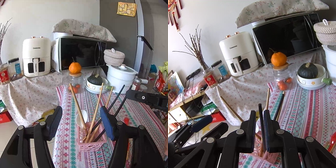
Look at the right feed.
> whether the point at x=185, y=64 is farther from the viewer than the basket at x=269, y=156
Yes.
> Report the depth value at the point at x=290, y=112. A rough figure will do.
36 cm.
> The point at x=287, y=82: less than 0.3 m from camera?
No.
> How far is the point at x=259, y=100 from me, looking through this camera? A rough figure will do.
76 cm.
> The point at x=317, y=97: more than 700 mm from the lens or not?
No.
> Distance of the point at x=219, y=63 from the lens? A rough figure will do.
70 cm.
